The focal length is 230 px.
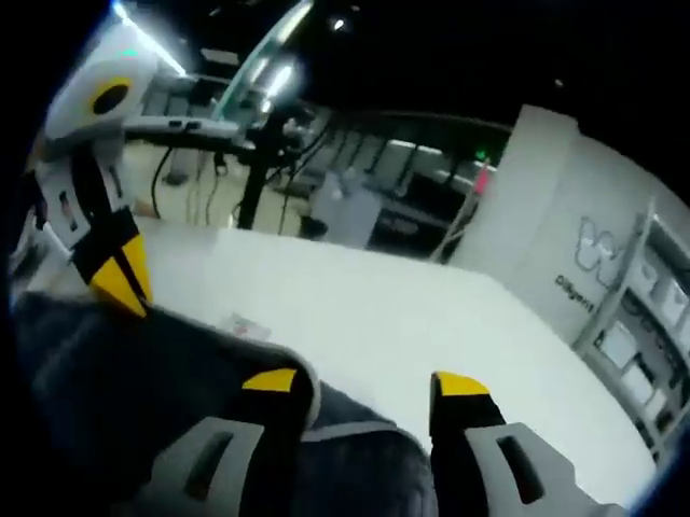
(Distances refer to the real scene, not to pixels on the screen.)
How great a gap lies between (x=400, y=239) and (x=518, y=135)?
188.6cm

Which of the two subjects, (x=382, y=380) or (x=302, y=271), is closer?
(x=382, y=380)

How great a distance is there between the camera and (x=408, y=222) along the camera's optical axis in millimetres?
2120

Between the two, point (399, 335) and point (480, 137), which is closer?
point (399, 335)

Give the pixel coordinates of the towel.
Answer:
[129, 377]

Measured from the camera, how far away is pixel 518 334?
1.224 ft

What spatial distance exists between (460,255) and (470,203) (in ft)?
1.986

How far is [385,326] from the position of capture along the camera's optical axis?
238mm

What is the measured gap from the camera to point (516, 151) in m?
1.825

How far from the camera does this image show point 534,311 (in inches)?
67.72

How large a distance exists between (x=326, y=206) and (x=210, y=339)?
232.5 cm

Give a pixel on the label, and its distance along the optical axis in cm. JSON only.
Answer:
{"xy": [246, 324], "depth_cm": 16.2}

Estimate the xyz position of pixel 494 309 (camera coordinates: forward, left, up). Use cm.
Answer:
(44.5, -30.4, -9.6)

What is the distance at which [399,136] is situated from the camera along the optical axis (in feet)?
12.500

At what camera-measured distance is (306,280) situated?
0.257 meters

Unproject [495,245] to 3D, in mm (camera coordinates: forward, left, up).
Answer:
(2084, -1425, 229)

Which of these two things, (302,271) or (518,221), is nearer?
(302,271)

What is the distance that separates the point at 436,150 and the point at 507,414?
387.1 centimetres

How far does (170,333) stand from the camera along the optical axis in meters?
0.115
